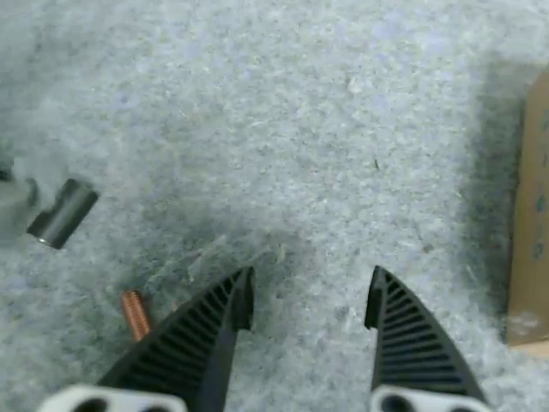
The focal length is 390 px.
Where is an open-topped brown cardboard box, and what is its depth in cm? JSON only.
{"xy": [530, 215], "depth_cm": 18.0}
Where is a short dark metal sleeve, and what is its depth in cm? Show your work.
Position in the image: (63, 213)
Endpoints: (53, 204), (79, 224)
Size in the image = √((79 - 53)² + (224 - 204)²) = 33 px
Real size ≈ 1.6 cm
Distance = focal length × real size / size in the image = 390 × 1.6 / 33 = 18.9 cm
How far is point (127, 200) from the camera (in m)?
0.211
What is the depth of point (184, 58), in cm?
25.8
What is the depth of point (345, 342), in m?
0.174
